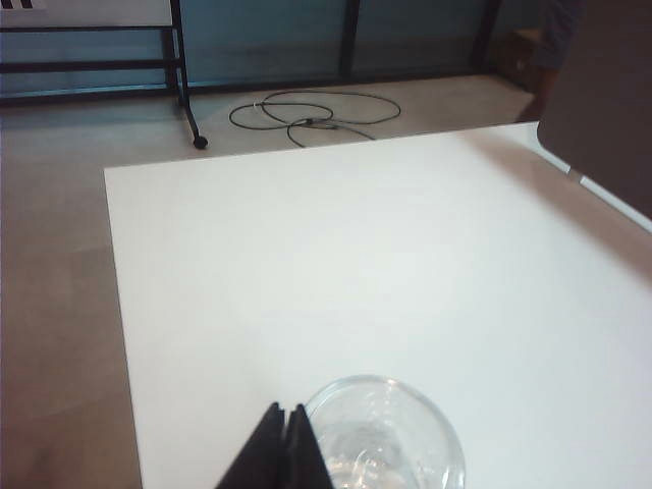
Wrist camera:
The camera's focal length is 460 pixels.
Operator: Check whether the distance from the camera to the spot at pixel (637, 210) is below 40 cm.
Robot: Nope
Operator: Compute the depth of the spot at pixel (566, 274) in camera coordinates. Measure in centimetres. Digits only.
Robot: 57.9
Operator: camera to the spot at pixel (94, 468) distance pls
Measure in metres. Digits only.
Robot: 1.060
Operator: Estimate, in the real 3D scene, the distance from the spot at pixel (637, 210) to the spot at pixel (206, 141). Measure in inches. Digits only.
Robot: 72.8
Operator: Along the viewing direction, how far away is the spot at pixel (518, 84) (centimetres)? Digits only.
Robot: 315.2
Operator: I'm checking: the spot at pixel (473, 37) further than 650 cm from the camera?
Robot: Nope
